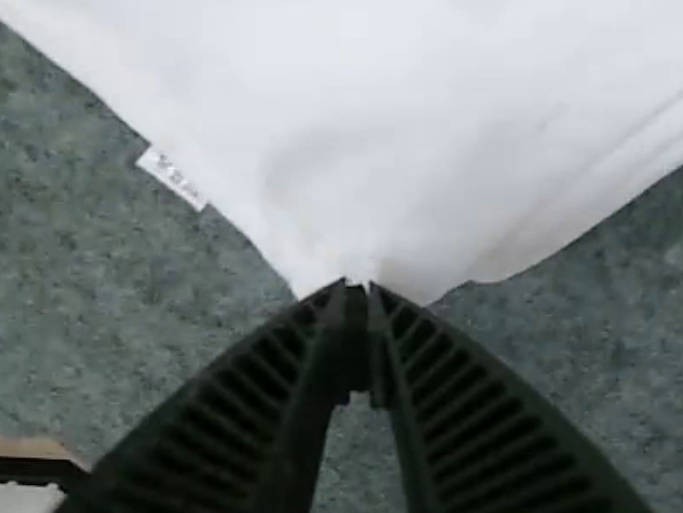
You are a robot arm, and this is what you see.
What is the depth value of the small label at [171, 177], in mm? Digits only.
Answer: 177
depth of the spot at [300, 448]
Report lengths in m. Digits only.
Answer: 0.107
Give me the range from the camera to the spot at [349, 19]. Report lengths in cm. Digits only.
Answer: 14.3
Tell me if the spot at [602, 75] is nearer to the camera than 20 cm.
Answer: yep
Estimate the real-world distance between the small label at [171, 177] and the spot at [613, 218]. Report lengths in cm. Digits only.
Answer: 9.6
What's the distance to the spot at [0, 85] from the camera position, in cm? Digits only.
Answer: 17.2
